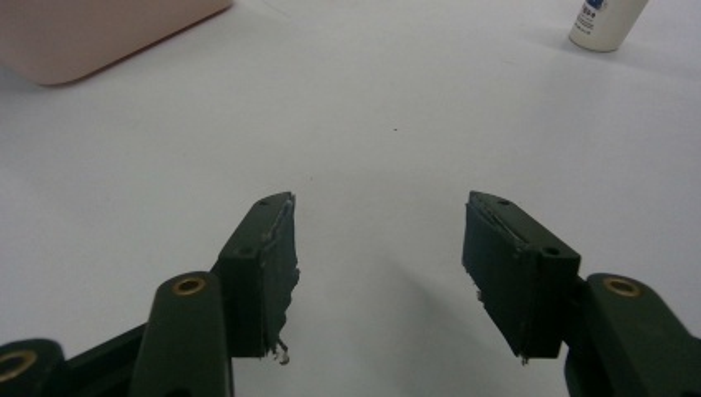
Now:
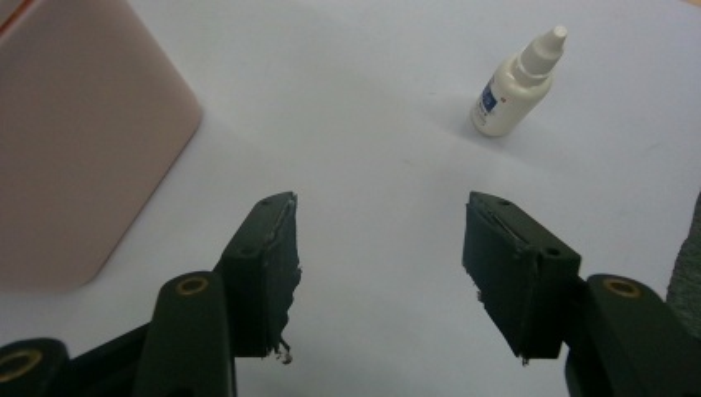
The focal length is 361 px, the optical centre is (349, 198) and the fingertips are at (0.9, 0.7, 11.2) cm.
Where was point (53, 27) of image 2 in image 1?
out of view
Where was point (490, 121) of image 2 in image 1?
[596, 27]
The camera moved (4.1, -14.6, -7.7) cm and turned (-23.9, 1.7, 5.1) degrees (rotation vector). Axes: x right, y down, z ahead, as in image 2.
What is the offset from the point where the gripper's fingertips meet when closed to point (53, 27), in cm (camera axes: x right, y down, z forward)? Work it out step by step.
Same point in image 1: out of view, so can't triangulate
Depth by eye ≈ 13.3 cm
Right of the camera = (x − centre x) × depth ÷ focal length = (53 − 349) × 13.3 ÷ 361 = -10.9 cm
Down from the camera = (y − centre y) × depth ÷ focal length = (27 − 198) × 13.3 ÷ 361 = -6.3 cm
Offset = (right, down, depth) − fingertips = (-10.9, -6.3, 13.3) − (0.9, 0.7, 11.2) = (-11.8, -7.0, 2.1) cm
If I closed now, would that point be between the fingertips? no
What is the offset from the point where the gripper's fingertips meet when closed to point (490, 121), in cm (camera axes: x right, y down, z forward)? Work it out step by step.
Same point in image 1: (596, 27)
Lens distortion: small
Corrected for the turn = (596, 27) rotated by (23.9, -1.7, -5.1) degrees = (644, -247)
Parallax in y = -247 − 121 = -368 px
Pixels from centre = -247 − 198 = -445 px
Depth = (focal length × move down − pixels from centre × move ahead) ÷ parallax = (361 × (-14.6) − (-445) × (-7.7)) ÷ (-368) = (-5270.6 − 3426.5) ÷ (-368) = -8697.1 ÷ (-368) = 23.6 cm
Right of the camera = (x − centre x) × depth ÷ focal length = (490 − 349) × 23.6 ÷ 361 = 9.2 cm
Down from the camera = (y − centre y) × depth ÷ focal length = (121 − 198) × 23.6 ÷ 361 = -5.0 cm
Offset = (right, down, depth) − fingertips = (9.2, -5.0, 23.6) − (0.9, 0.7, 11.2) = (8.3, -5.7, 12.4) cm
If I closed now, would that point be between the fingertips? no
